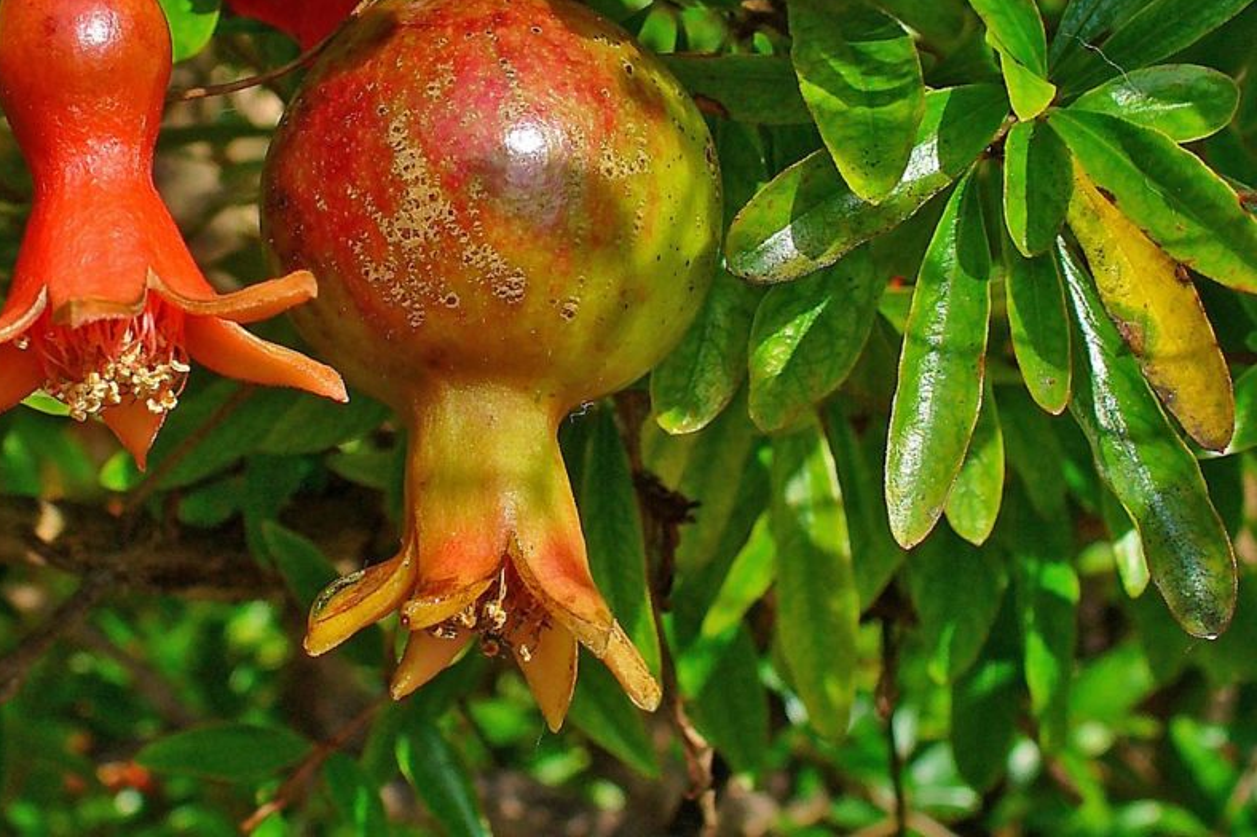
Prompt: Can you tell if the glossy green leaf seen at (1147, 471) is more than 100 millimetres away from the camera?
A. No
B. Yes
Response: B.

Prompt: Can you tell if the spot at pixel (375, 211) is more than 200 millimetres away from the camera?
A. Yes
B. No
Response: A.

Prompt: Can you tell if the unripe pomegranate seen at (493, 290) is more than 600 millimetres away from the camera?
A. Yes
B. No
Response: B.

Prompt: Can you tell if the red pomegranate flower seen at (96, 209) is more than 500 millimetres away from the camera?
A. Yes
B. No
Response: B.

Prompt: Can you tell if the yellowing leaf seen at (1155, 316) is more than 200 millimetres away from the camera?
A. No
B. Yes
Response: B.

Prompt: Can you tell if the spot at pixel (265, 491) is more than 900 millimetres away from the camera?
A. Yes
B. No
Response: B.

